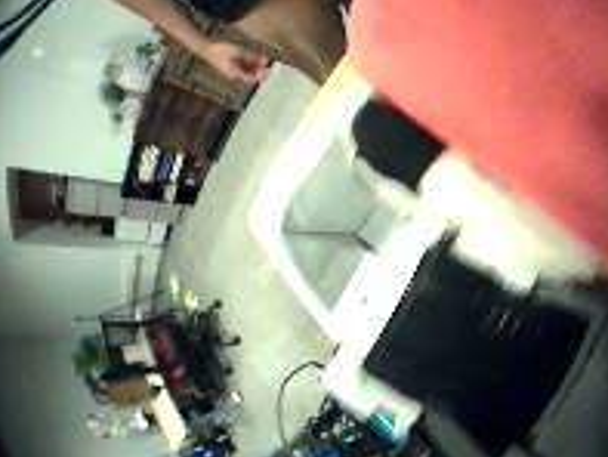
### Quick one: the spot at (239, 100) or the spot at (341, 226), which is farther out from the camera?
the spot at (239, 100)

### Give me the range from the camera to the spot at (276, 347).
155 cm

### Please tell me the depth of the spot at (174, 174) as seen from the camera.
216 cm

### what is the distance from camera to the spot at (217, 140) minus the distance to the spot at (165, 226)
-76 cm

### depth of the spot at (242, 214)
185 cm

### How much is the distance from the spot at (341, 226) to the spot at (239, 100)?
198 cm

